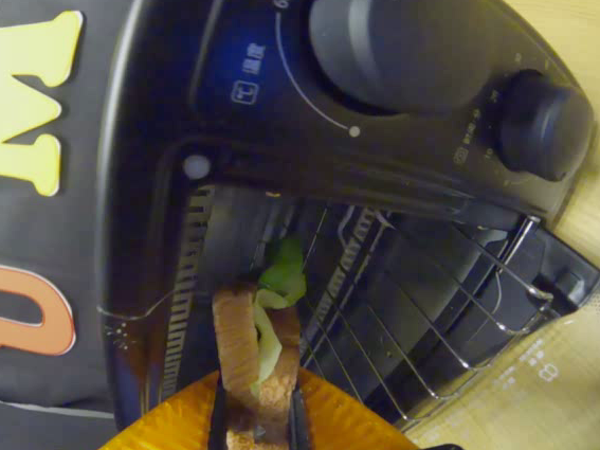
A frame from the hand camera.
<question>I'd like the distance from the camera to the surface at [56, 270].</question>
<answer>0.548 m</answer>
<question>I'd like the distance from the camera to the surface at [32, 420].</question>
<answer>0.573 m</answer>
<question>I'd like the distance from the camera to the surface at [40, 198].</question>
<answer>0.493 m</answer>
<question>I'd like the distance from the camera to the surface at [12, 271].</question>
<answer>0.512 m</answer>
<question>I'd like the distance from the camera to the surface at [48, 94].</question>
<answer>0.430 m</answer>
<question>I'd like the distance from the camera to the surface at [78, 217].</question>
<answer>0.532 m</answer>
